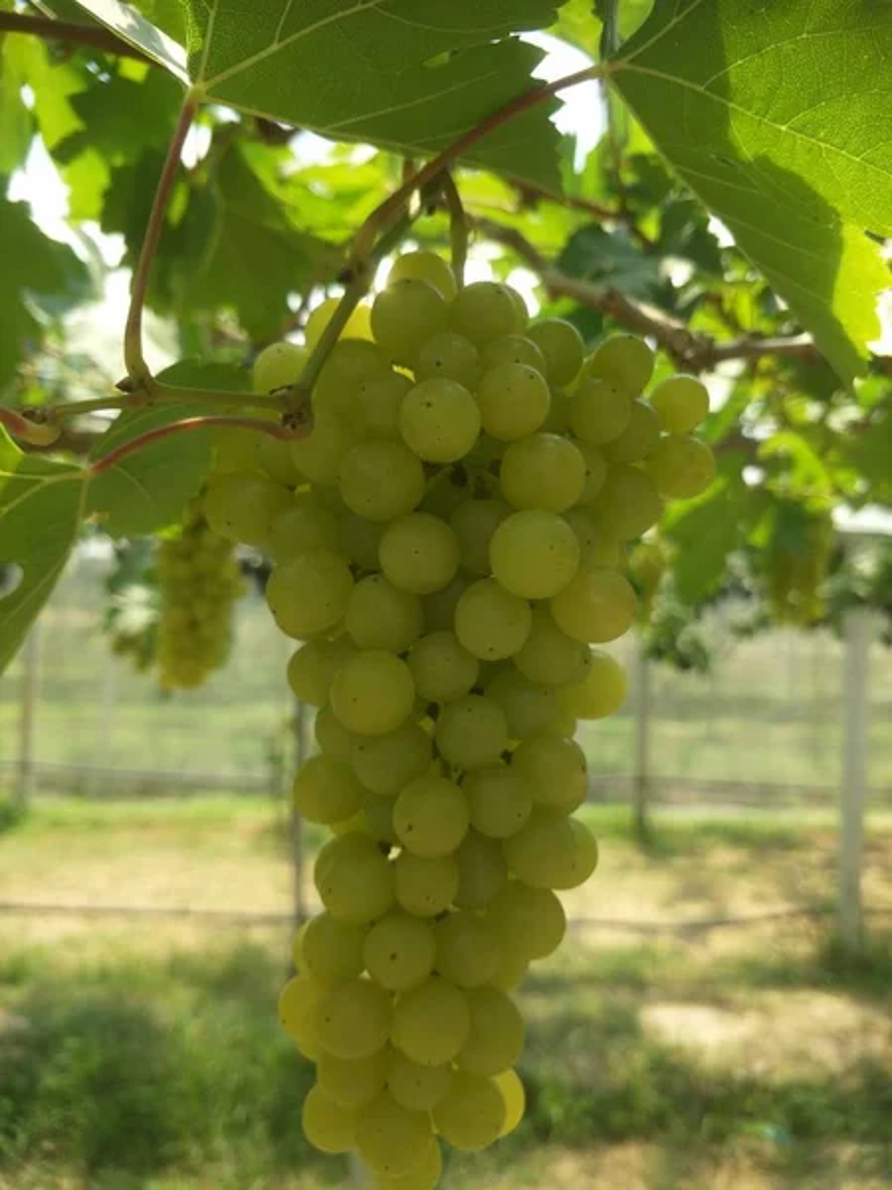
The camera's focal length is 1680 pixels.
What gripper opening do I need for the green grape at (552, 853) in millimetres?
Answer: 20
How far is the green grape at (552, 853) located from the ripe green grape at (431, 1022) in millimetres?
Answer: 44
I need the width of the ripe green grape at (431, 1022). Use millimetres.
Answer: 18
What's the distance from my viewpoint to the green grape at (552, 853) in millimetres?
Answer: 364
